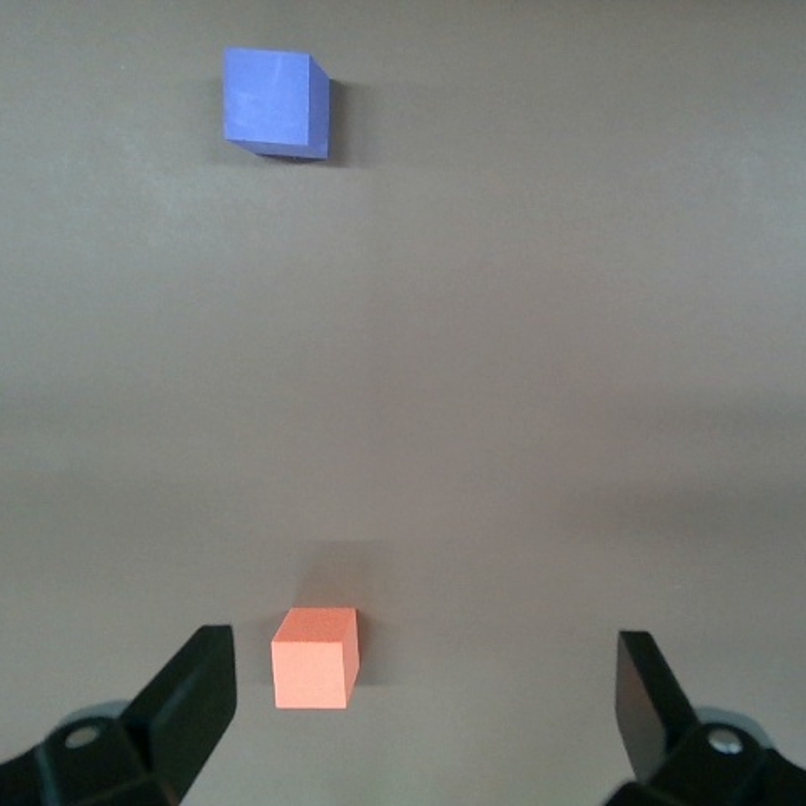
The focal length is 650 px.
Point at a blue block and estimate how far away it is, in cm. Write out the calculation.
Location: (274, 88)
Opposite edges: (224, 103), (328, 103)
Apparent size = 328 - 224 = 104 px
Physical size: about 7.4 cm
Distance from the camera = focal length * physical size / apparent size = 650 * 7.4 / 104 = 46.2 cm
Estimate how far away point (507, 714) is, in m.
0.619
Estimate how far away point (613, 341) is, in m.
0.542
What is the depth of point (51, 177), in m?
0.516
